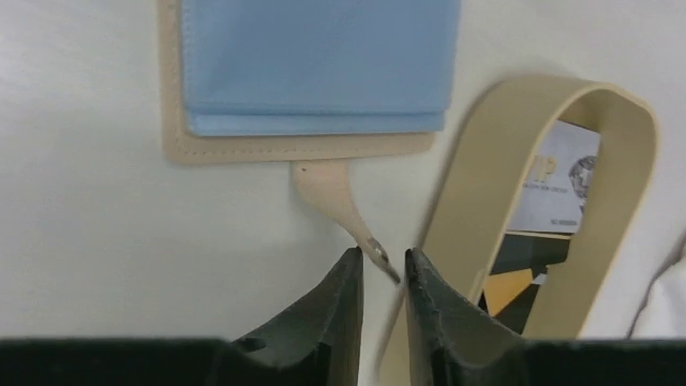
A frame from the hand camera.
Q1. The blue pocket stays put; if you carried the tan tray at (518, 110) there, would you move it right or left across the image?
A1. Left.

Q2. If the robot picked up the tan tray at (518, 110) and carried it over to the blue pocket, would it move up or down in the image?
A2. Up.

